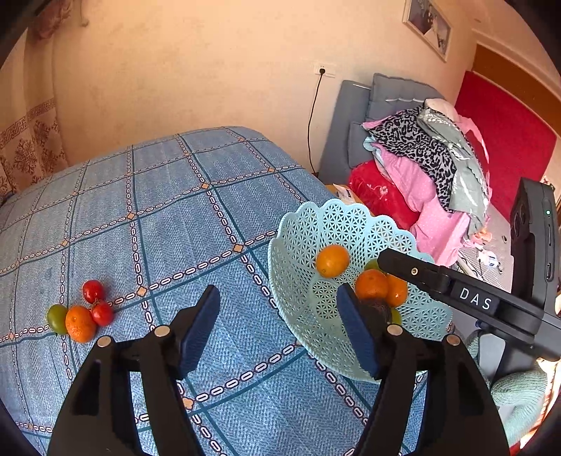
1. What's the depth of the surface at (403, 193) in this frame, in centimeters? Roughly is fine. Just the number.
113
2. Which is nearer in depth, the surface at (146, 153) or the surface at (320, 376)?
surface at (320, 376)
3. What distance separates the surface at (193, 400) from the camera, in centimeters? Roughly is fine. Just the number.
14
